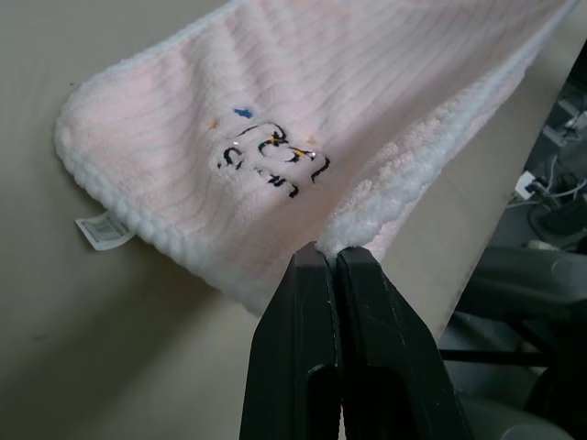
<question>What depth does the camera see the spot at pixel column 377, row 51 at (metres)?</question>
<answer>about 0.224 metres</answer>
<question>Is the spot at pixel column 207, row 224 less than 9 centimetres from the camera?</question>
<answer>no</answer>
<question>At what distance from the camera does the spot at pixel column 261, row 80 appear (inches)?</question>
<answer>about 7.7 inches</answer>
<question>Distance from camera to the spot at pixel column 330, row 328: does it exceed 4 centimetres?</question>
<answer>yes</answer>
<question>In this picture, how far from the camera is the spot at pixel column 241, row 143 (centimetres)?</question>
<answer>about 16.8 centimetres</answer>
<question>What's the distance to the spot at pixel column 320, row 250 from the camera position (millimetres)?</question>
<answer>about 86 millimetres</answer>
